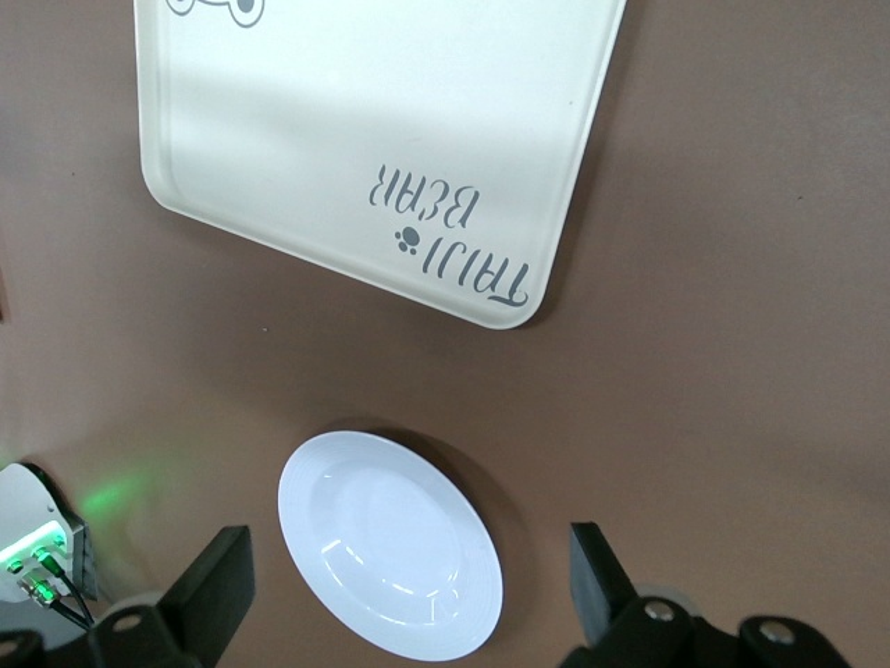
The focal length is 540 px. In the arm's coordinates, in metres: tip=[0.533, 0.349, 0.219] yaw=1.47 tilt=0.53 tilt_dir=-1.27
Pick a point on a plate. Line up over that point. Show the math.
Plate: at (390, 558)
Spot straight below the gripper: (588, 333)
Offset right in the picture ≈ -0.156 m
Offset up in the picture ≈ -0.229 m
Picture right, in the arm's axes = (cos(yaw), sin(yaw)) = (cos(1.47), sin(1.47)) = (0.101, 0.995)
Picture up, in the arm's axes = (-sin(yaw), cos(yaw)) = (-0.995, 0.101)
Move = offset right × picture right + offset up × picture up = -0.156 × (0.101, 0.995) + (-0.229) × (-0.995, 0.101) = (0.212, -0.178) m
Target = tip + move = (0.533, 0.349) + (0.212, -0.178) = (0.745, 0.171) m
Distance to move = √(0.212² + (-0.178)²) = 0.277 m
Lined up to begin with (within 0.02 m)? 0.277 ≥ 0.02, so no
